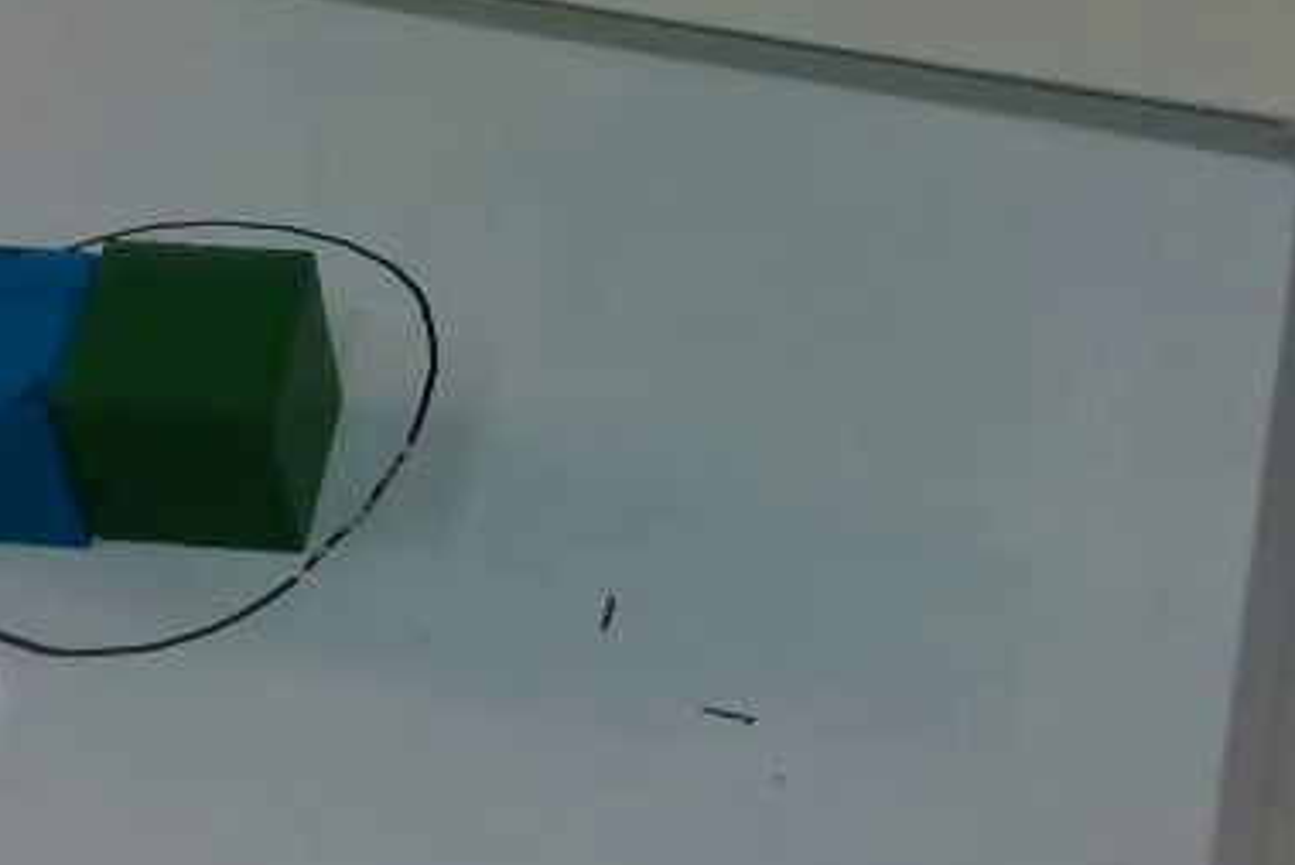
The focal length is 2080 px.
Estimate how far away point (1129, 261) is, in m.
0.526
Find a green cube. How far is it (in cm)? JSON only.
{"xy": [196, 391], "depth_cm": 43.6}
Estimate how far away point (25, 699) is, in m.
0.446
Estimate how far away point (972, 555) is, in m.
0.465
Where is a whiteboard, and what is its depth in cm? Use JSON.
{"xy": [886, 388], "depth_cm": 49.9}
